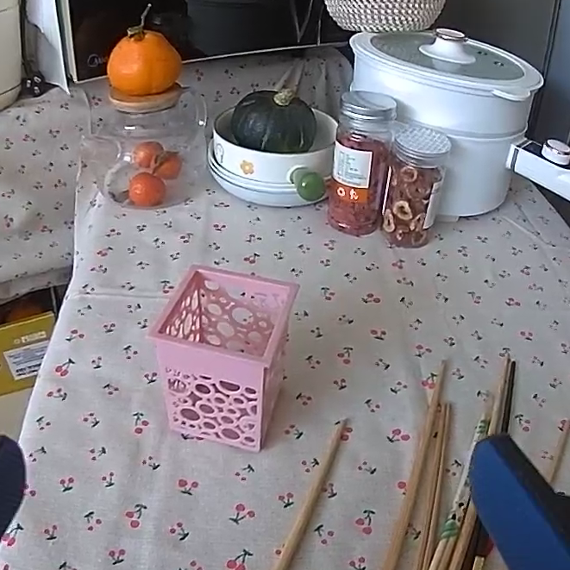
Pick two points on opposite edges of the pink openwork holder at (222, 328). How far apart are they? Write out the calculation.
Actual size ~ 11.9 cm
Opposite edges: (201, 438), (232, 272)
Size in the image = sqrt((232 - 201)**2 + (438 - 272)**2) = 169 px
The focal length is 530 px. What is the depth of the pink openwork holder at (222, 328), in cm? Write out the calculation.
Distance from the camera = focal length * actual size / size in the image = 530 * 11.9 / 169 = 37.3 cm
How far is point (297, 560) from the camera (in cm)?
29.9
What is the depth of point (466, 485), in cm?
32.7
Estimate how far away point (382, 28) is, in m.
0.584
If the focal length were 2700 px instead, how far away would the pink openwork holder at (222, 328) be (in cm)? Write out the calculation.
Distance from the camera = focal length * actual size / size in the image = 2700 * 11.9 / 169 = 190.1 cm
